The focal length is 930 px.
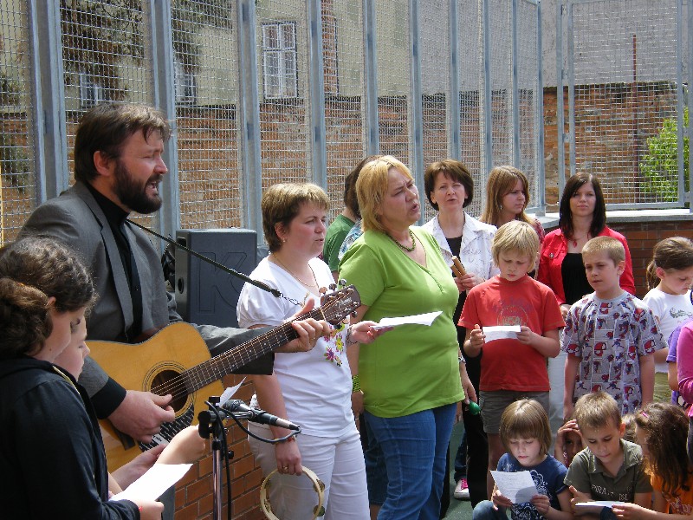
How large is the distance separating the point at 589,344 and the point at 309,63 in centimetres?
264

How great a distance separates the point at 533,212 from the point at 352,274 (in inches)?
289

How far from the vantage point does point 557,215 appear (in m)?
11.7

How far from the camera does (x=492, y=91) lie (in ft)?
32.7

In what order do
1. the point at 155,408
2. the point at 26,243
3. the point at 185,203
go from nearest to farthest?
1. the point at 26,243
2. the point at 155,408
3. the point at 185,203

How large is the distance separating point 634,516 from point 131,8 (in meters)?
3.49

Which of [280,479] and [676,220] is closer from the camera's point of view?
[280,479]

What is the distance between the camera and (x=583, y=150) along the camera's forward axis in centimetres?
1187

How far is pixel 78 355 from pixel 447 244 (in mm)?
4044

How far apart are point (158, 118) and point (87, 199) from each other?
1.36 ft

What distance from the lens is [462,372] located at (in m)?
5.30

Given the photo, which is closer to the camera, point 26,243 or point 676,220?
point 26,243

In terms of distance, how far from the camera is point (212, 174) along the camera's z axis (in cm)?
542

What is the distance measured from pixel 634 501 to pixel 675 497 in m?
0.31

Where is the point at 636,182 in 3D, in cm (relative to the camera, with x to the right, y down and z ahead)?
(362, -97, 1170)

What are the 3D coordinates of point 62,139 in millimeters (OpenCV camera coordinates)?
(-1278, -540, 4211)

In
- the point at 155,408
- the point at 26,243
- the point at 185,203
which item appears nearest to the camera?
the point at 26,243

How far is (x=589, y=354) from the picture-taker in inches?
219

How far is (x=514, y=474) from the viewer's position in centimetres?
461

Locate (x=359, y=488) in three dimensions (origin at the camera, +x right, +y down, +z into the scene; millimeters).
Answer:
(56, 1018, 4168)

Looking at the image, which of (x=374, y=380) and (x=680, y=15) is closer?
(x=374, y=380)

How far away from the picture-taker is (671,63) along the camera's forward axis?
11570mm

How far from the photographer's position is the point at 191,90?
5156 mm
